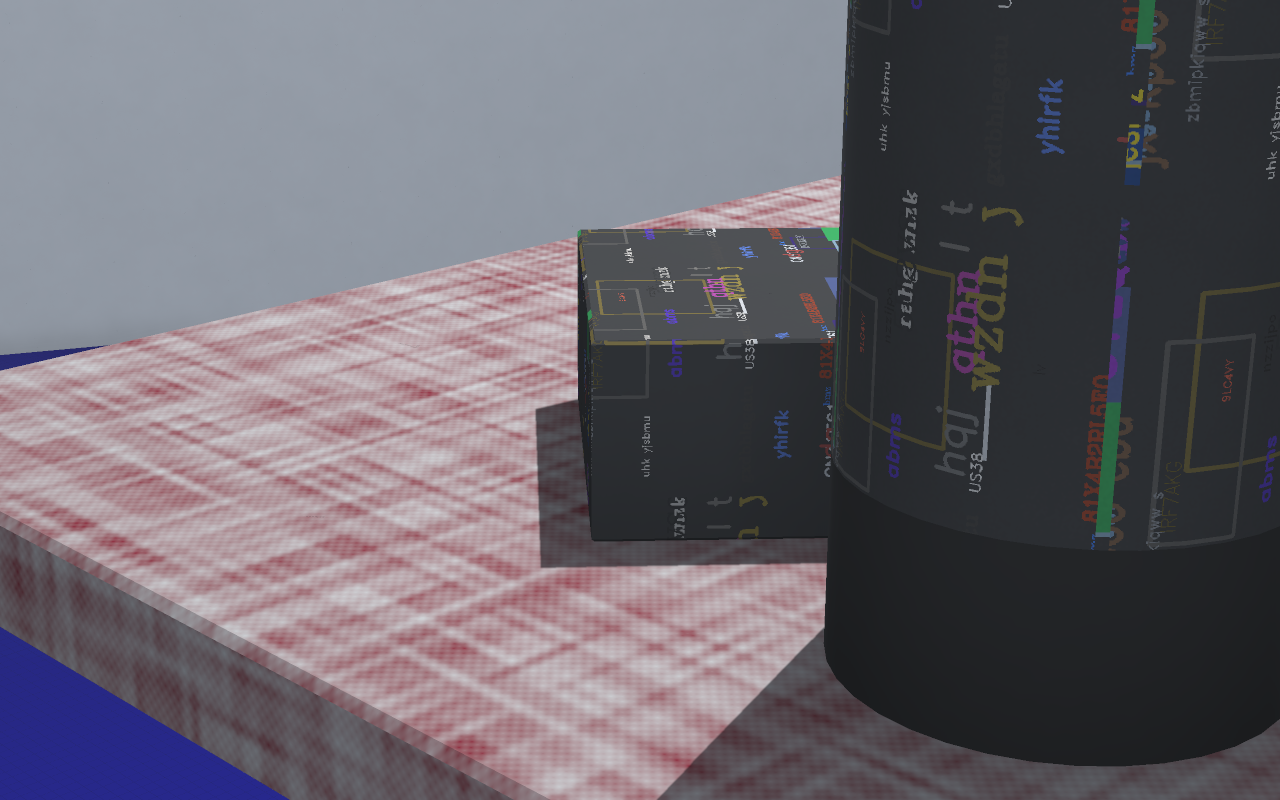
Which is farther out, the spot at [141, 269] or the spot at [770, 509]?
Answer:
The farther one is the spot at [141, 269].
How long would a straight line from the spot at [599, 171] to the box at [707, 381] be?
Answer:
Roughly 2.466 metres.
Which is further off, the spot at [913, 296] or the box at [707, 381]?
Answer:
That's the box at [707, 381].
